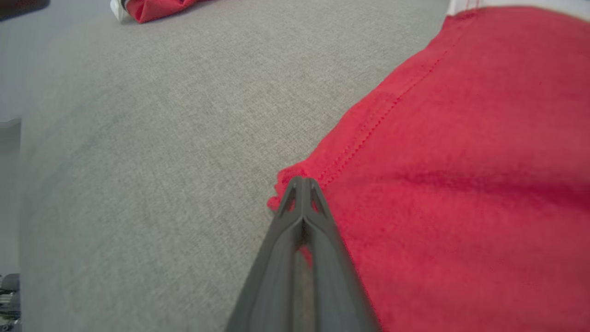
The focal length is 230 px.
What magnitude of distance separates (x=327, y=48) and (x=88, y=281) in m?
0.213

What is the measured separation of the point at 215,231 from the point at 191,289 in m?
0.025

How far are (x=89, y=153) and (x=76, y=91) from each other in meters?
0.096

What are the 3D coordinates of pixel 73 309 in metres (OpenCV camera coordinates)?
(-0.101, 0.066, 0.098)

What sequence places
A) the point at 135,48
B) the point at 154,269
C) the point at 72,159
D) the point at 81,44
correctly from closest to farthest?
1. the point at 154,269
2. the point at 72,159
3. the point at 135,48
4. the point at 81,44

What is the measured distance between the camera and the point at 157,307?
93 millimetres

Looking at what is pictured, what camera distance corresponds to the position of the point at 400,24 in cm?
21.0

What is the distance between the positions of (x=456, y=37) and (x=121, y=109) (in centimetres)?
22.1

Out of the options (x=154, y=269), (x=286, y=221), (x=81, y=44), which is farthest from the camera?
(x=81, y=44)

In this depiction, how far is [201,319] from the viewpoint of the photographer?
8.8 cm

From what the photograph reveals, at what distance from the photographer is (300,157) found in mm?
124

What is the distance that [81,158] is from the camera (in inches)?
5.90

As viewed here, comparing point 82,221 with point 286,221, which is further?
point 82,221

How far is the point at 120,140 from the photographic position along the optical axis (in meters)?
0.153

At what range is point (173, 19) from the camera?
25.5 cm

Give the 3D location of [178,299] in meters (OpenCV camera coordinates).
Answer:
(-0.048, 0.056, 0.093)

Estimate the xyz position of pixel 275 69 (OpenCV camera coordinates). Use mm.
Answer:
(-15, -72, 174)

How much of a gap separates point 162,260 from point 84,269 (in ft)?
0.141

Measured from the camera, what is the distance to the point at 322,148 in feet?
0.378

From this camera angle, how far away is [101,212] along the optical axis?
0.405 ft

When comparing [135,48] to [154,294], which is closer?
[154,294]

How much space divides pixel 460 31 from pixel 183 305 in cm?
17.8

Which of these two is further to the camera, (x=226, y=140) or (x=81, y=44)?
(x=81, y=44)
